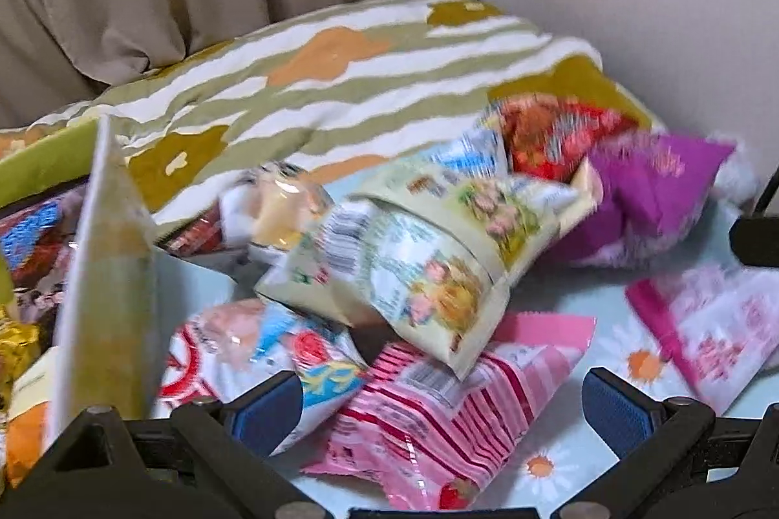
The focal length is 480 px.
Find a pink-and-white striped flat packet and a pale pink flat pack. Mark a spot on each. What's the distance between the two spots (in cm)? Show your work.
Pink-and-white striped flat packet: at (452, 419), depth ≈ 18.5 cm
Pale pink flat pack: at (736, 335), depth ≈ 23.8 cm
Difference across the image ≈ 16.7 cm
Depth difference = 23.8 - 18.5 = 5.3 cm
Total distance = √(difference across the image² + depth difference²) = √(16.7² + 5.3²) = 17.5 cm
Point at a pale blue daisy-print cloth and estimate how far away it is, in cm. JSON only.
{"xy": [587, 457], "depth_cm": 23.0}
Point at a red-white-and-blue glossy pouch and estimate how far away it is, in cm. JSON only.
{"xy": [238, 354], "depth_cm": 21.1}
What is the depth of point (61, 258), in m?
0.253
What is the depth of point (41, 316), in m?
0.245
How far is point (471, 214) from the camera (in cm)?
20.8
